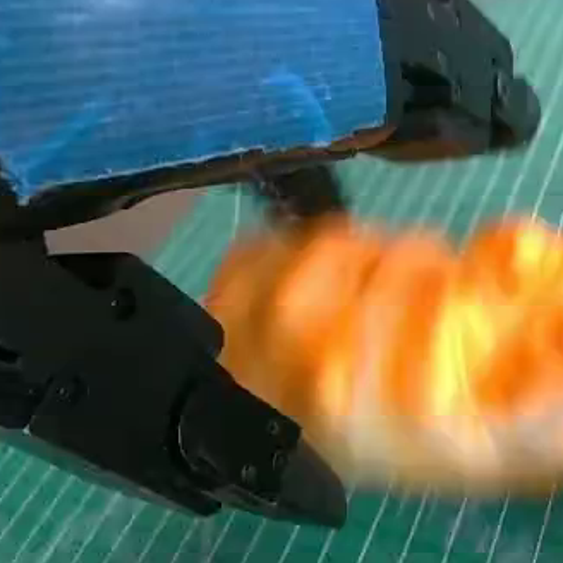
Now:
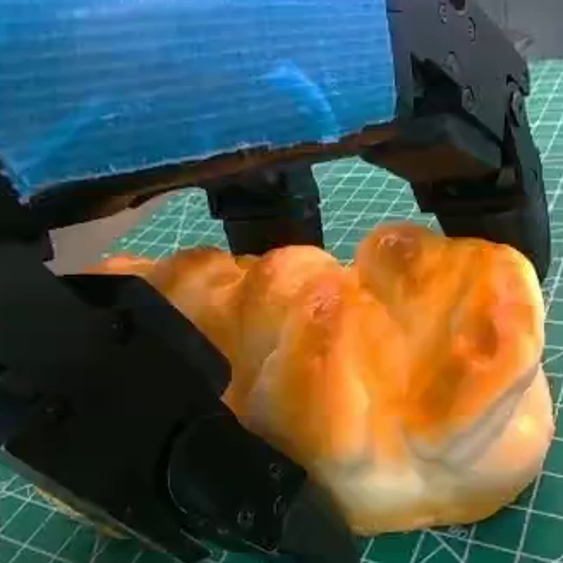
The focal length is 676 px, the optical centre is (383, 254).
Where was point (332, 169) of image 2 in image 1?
hidden
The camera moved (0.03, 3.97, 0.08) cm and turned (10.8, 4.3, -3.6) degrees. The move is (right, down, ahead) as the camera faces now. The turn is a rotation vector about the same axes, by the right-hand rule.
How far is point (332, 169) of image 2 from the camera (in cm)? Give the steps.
Same point in image 1: hidden, so can't triangulate
Depth ≈ 28.6 cm
